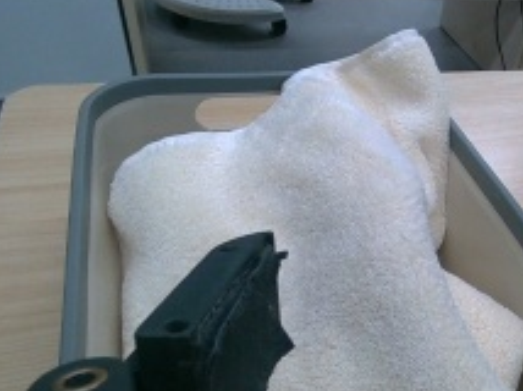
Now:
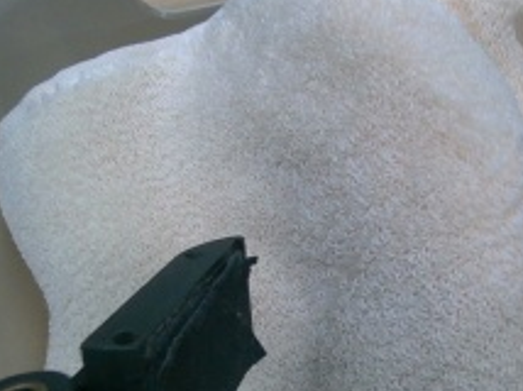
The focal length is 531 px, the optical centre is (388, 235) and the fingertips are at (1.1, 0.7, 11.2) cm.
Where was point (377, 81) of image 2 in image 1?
[345, 148]
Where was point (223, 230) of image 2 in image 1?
[255, 227]
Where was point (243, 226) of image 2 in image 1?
[266, 223]
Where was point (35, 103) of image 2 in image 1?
[150, 150]
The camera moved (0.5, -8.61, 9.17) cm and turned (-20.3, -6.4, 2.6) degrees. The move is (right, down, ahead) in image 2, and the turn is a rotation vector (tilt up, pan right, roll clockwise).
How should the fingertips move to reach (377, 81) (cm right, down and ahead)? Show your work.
Match in image 1: (345, 148)
Lens distortion: small
Without the rotation = (345, 148) rotated by (20.3, 6.4, -2.6) degrees = (394, -65)
Shift in y = -65 − 81 = -146 px
Pixels from centre = -65 − 235 = -300 px
Depth = (focal length × move down − pixels from centre × move ahead) ÷ shift = (531 × (-8.61) − (-300) × 9.17) ÷ (-146) = (-4571.91 − (-2751)) ÷ (-146) = -1820.91 ÷ (-146) = 12.5 cm
Right of the camera = (x − centre x) × depth ÷ focal length = (377 − 388) × 12.5 ÷ 531 = -0.3 cm
Down from the camera = (y − centre y) × depth ÷ focal length = (81 − 235) × 12.5 ÷ 531 = -3.6 cm
From the fingertips = (right, down, depth) − fingertips = (-0.3, -3.6, 12.5) − (1.1, 0.7, 11.2) = (-1.4, -4.3, 1.3) cm
If I closed now, would that point be between the fingertips? no
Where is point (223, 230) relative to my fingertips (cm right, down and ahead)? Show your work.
Match in image 1: (255, 227)
Lens distortion: small
Without the rotation = (255, 227) rotated by (20.3, 6.4, -2.6) degrees = (306, 37)
Shift in y = 37 − 230 = -193 px
Pixels from centre = 37 − 235 = -198 px
Depth = (focal length × move down − pixels from centre × move ahead) ÷ shift = (531 × (-8.61) − (-198) × 9.17) ÷ (-193) = (-4571.91 − (-1815.66)) ÷ (-193) = -2756.25 ÷ (-193) = 14.3 cm
Right of the camera = (x − centre x) × depth ÷ focal length = (223 − 388) × 14.3 ÷ 531 = -4.4 cm
Down from the camera = (y − centre y) × depth ÷ focal length = (230 − 235) × 14.3 ÷ 531 = -0.1 cm
From the fingertips = (right, down, depth) − fingertips = (-4.4, -0.1, 14.3) − (1.1, 0.7, 11.2) = (-5.5, -0.8, 3.1) cm
If I closed now, would that point be between the fingertips? no
